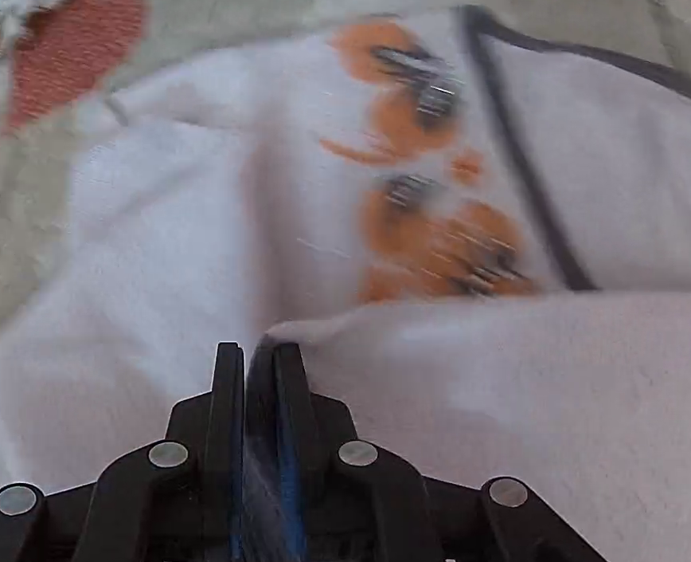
the surface at (x=333, y=101) camera range ... 7.3 inches.
3D dist the surface at (x=322, y=528) to the surface at (x=419, y=319) ... 3.4 inches.
camera range gap the surface at (x=152, y=408) over the surface at (x=322, y=528) ... 3.0 inches.
the surface at (x=185, y=388) range from camera ... 5.8 inches.
depth reading for the surface at (x=419, y=319) ... 5.9 inches.
